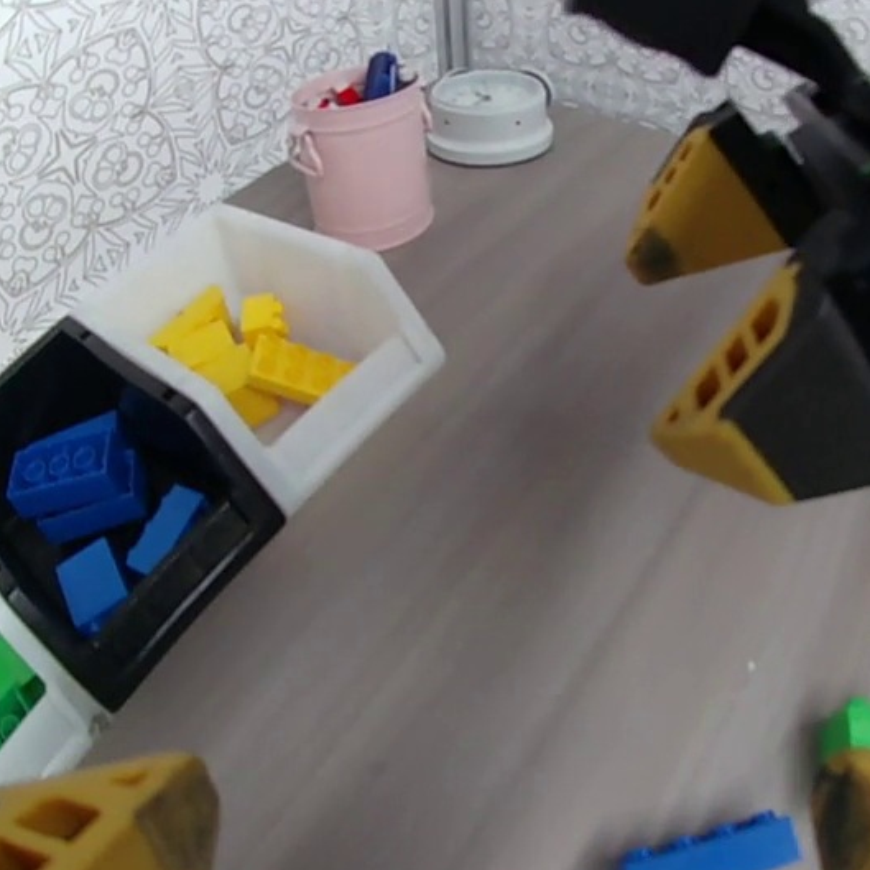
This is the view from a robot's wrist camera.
### Gust hitting the green brick at (869,726) on its centre-facing side: would it move right or left in the photo?
Right.

### If the aim is to nudge the green brick at (869,726) so it ends up further from the blue brick at (708,860), should the gripper contact the green brick at (869,726) on its left or right side from the camera's perspective?
Left.

